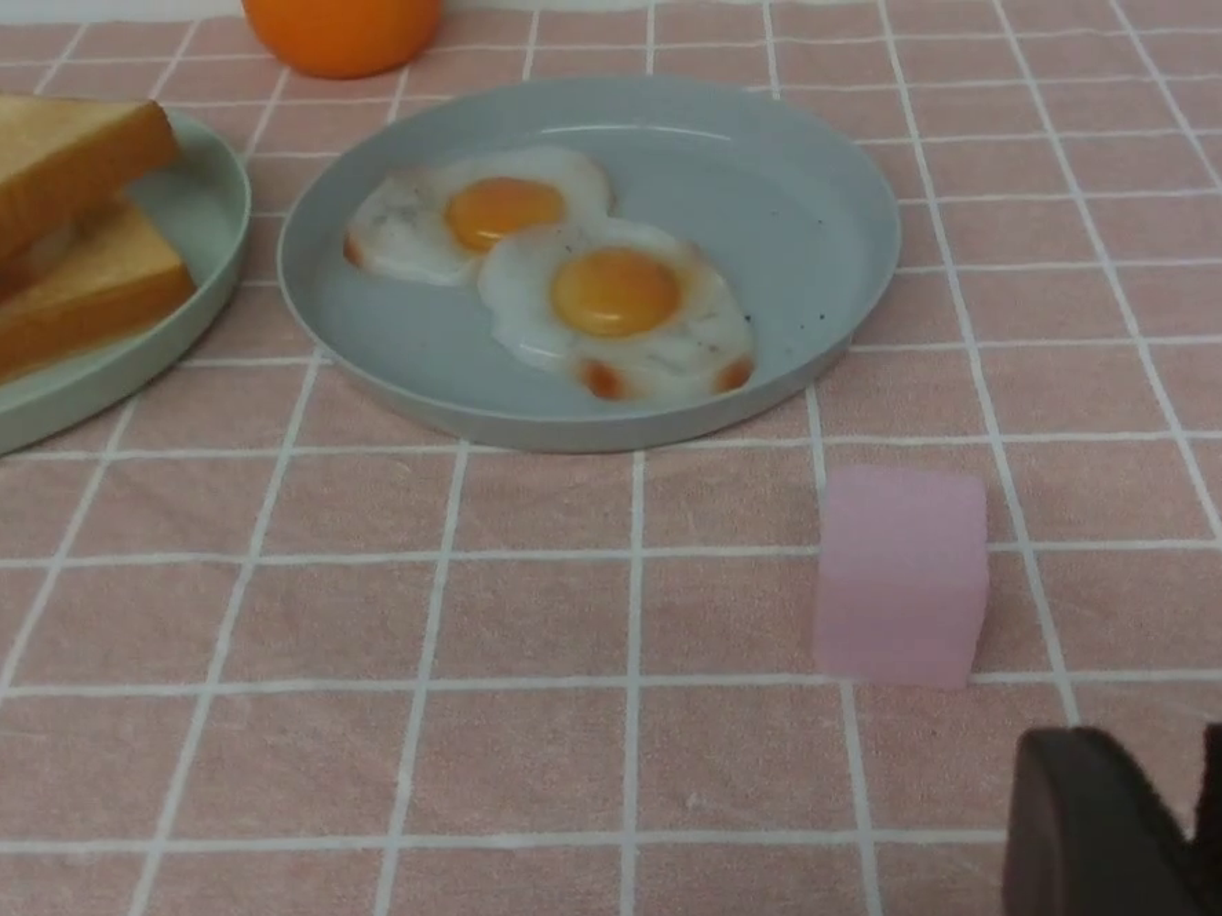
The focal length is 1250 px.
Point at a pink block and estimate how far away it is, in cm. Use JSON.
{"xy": [901, 572], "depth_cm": 26.2}
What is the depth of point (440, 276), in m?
0.380
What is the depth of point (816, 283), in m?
0.382
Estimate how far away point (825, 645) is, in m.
0.278
